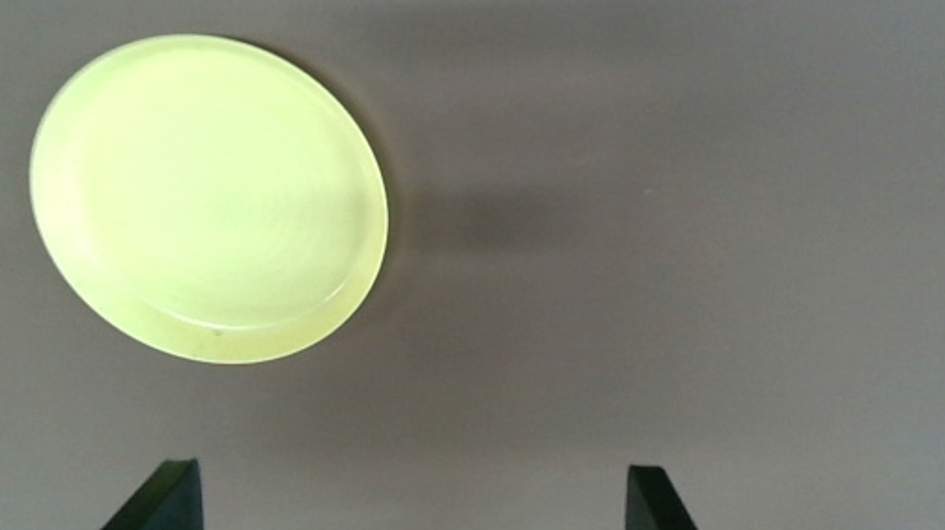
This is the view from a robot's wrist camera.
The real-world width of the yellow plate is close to 0.189 m.
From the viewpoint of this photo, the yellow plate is 0.395 m away.
